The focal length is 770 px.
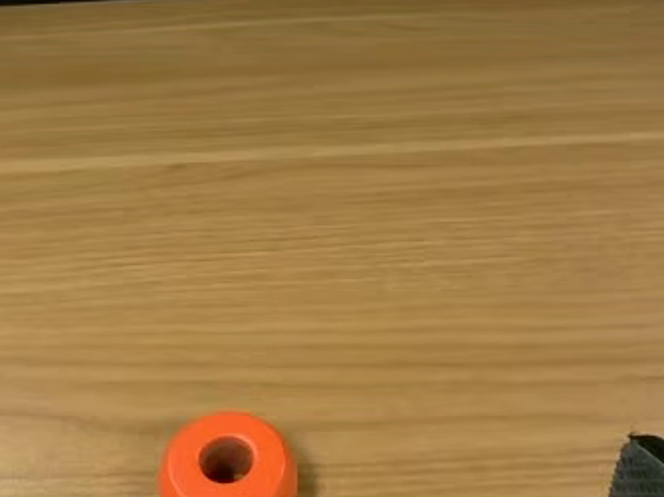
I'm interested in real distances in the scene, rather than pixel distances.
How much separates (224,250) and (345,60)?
7.94 inches

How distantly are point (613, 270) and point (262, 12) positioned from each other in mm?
329

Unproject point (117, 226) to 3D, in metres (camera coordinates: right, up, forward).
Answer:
(-0.103, 0.010, 0.363)

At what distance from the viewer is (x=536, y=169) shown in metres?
0.409

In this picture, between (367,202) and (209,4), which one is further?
(209,4)

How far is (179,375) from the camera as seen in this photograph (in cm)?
29.5

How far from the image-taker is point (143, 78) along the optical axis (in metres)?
0.480

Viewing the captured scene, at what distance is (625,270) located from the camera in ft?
1.150

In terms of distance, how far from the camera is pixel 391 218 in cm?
37.5

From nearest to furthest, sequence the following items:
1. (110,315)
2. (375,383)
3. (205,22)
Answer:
1. (375,383)
2. (110,315)
3. (205,22)

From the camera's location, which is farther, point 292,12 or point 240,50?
point 292,12

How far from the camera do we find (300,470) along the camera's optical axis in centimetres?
26.6

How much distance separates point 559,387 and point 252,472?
4.89 inches

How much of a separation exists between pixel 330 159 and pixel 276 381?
15.4 cm

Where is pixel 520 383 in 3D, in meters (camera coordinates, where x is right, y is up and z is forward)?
(0.069, -0.050, 0.300)

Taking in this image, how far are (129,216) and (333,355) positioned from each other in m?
0.130

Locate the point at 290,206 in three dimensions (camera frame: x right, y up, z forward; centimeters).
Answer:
(-2.1, 2.1, 38.0)

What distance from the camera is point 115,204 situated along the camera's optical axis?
37.6 centimetres

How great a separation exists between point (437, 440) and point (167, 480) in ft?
0.313

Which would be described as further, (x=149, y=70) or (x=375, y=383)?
(x=149, y=70)

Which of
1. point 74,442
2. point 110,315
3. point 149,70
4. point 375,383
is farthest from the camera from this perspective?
point 149,70

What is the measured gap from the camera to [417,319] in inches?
12.71

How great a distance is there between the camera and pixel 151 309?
322 mm
